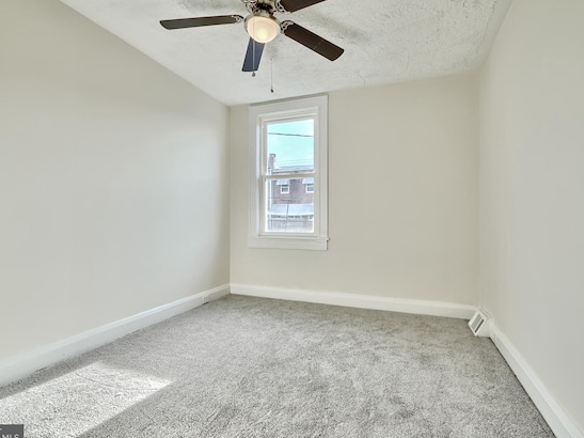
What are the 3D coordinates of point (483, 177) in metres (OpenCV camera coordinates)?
(1.73, -0.37, 2.61)

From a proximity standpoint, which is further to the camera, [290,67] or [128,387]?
[290,67]

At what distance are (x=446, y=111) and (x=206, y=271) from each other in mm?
3058

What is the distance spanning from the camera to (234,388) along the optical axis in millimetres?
1603

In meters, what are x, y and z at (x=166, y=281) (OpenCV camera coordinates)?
(-1.21, 0.60, 2.77)

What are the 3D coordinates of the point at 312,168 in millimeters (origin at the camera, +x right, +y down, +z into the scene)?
(241, -601, 3424)

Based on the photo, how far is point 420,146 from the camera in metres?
2.93

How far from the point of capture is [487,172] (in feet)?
8.09

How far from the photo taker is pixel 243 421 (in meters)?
1.33

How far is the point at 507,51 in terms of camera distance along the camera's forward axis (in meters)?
1.96

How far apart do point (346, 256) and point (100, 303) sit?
2320 mm

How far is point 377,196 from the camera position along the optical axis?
3.09 meters

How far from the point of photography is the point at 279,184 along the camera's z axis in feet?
11.9

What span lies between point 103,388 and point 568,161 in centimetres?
254

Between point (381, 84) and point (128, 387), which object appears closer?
point (128, 387)

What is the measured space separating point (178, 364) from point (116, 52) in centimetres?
242

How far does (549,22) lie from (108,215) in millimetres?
2934

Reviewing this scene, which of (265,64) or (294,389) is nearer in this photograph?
(294,389)

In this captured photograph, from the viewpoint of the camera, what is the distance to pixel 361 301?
123 inches

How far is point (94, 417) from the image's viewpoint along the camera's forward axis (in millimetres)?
1356

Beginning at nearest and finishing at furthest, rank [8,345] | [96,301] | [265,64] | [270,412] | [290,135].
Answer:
[270,412] → [8,345] → [96,301] → [265,64] → [290,135]

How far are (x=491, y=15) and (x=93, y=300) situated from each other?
3.50 metres

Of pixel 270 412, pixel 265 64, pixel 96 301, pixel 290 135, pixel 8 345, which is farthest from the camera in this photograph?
pixel 290 135
